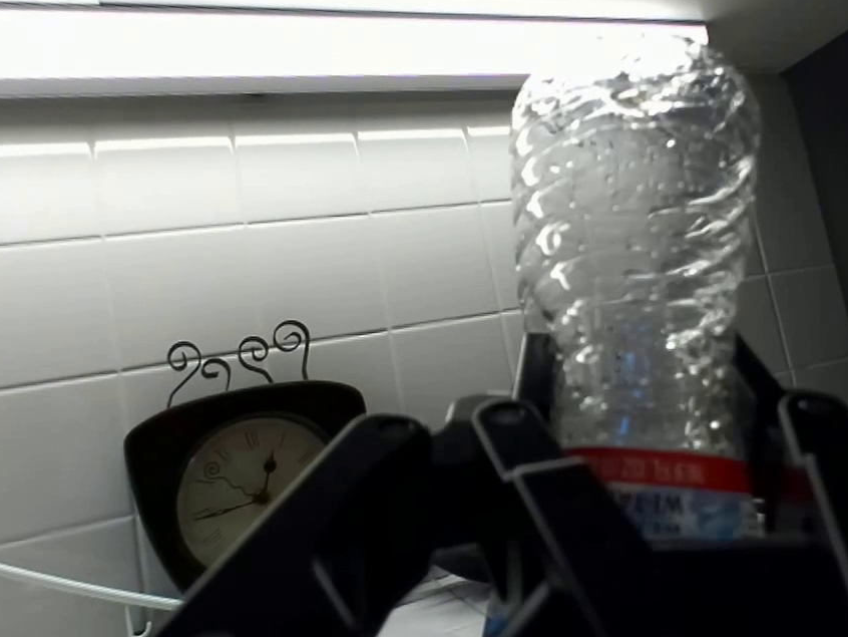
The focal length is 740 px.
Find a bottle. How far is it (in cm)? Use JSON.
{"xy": [637, 123], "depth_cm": 14.5}
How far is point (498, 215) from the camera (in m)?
0.788
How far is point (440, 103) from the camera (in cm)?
79.4
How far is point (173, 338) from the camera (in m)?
0.626
